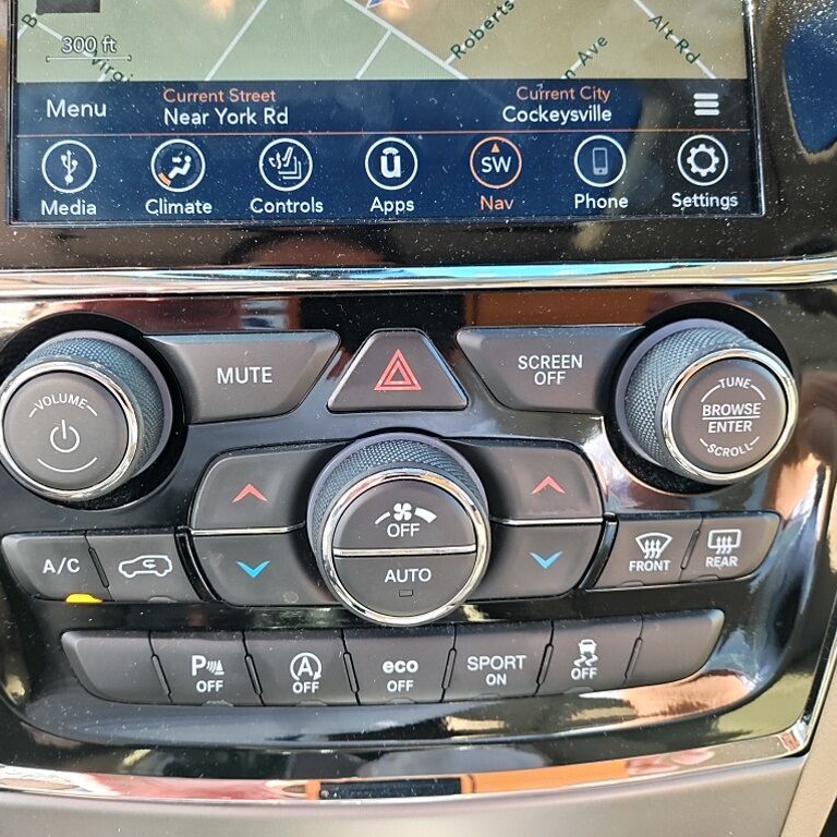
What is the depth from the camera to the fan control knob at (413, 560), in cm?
19.4
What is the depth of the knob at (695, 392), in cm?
18.7
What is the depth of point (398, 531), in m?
0.180
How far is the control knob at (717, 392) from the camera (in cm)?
18.7
